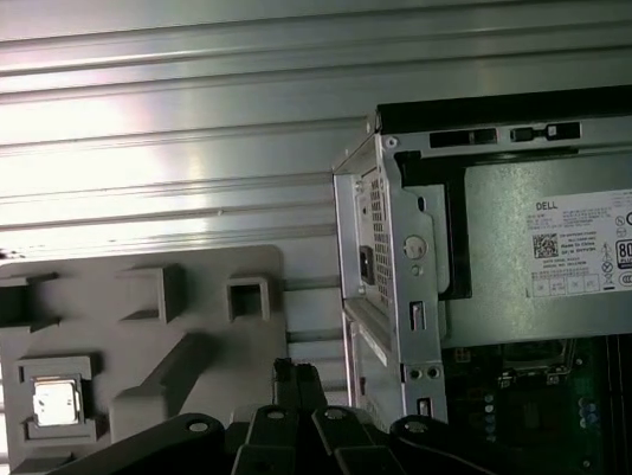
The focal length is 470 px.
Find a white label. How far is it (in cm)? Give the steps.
Location: (591, 239)
Endpoints: (587, 194), (596, 293)
Size in pixels = sqrt((596 - 587)**2 + (293 - 194)**2) = 99 px
Actual size ~ 4.2 cm
Depth = focal length * actual size / size in pixels = 470 * 4.2 / 99 = 19.9 cm
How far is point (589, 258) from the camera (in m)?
0.196
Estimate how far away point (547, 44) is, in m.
0.347
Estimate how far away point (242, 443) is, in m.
0.108
